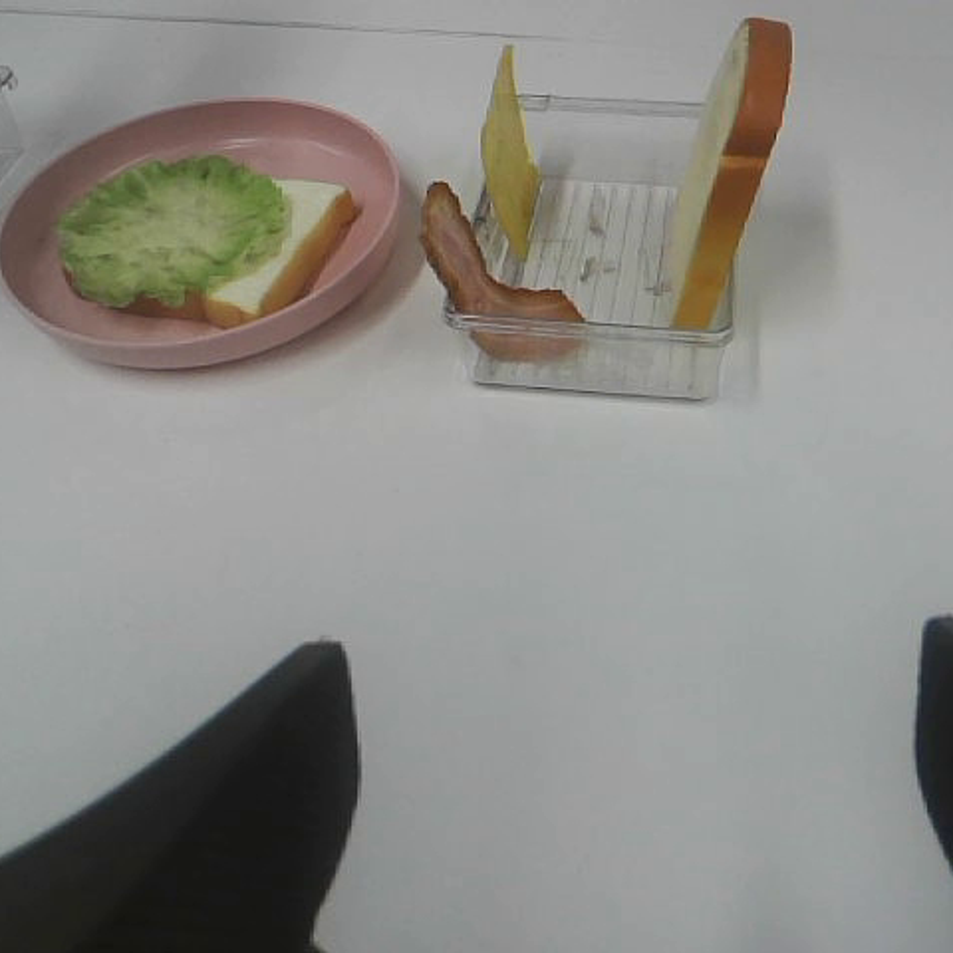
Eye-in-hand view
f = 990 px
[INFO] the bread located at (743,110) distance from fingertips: 34.1 centimeters
